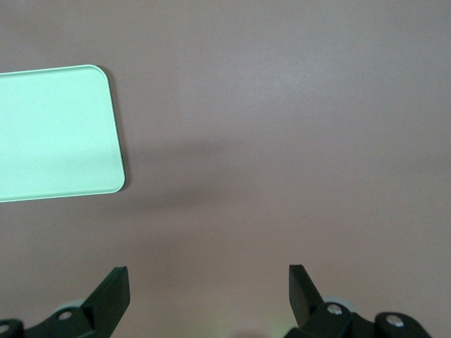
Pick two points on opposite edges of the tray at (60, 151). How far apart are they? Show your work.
True size ≈ 27.0 cm
Edges: (52, 68), (63, 196)
Apparent size = sqrt((63 - 52)^2 + (196 - 68)^2) = 128 px
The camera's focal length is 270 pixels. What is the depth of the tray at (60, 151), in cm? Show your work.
Distance = focal length * true size / apparent size = 270 * 27.0 / 128 = 57.0 cm
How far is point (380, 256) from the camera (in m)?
0.623
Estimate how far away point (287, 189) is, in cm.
59.2
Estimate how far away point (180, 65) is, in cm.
54.0
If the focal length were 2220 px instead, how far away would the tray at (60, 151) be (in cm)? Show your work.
Distance = focal length * true size / apparent size = 2220 * 27.0 / 128 = 468.3 cm
